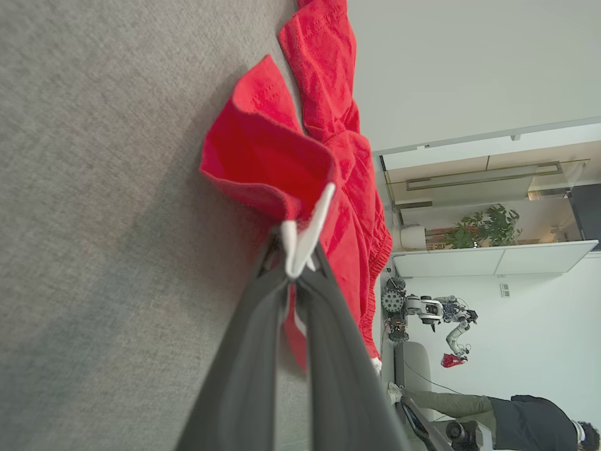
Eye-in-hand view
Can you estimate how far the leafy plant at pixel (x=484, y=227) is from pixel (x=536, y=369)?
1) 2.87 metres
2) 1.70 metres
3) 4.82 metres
2
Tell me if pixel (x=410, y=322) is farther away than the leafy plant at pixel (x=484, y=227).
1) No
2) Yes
1
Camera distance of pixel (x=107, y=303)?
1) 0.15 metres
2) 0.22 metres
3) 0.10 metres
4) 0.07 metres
3
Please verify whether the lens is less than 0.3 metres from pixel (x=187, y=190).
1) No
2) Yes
2
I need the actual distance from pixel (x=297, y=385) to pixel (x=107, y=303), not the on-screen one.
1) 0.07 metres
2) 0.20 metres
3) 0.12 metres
2
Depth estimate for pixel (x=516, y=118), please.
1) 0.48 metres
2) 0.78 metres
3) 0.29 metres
2
